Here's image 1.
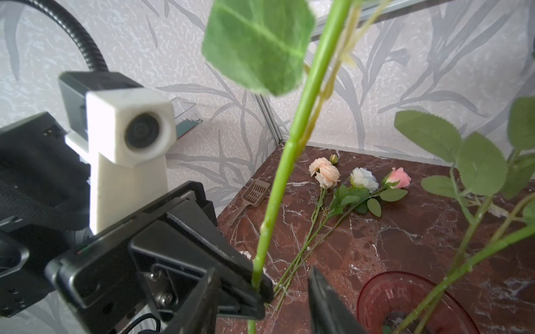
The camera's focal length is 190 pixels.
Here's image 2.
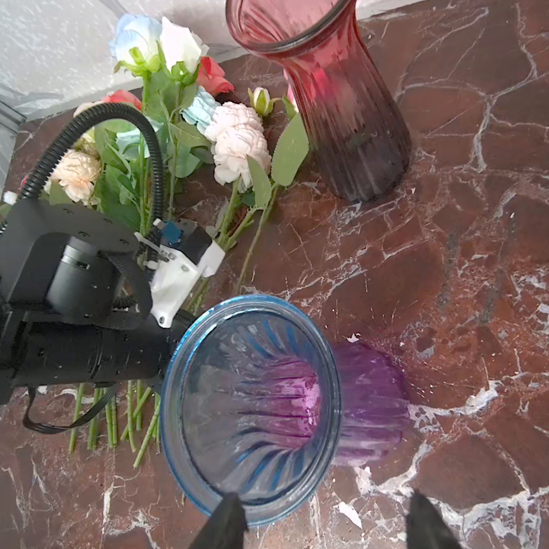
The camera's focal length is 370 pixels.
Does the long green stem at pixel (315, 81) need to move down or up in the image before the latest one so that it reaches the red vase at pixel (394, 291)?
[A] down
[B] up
[A]
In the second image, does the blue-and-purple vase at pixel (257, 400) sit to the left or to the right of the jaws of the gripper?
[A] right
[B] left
[B]
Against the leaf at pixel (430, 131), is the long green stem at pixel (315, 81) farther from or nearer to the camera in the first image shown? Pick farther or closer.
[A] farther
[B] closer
[B]
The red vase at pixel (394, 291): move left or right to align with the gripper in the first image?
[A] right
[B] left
[B]
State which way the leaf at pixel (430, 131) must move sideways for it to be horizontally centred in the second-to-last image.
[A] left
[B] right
[A]
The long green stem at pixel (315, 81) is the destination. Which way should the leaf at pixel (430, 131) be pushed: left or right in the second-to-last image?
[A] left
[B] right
[A]
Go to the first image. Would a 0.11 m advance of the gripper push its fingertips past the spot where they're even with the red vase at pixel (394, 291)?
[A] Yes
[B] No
[A]
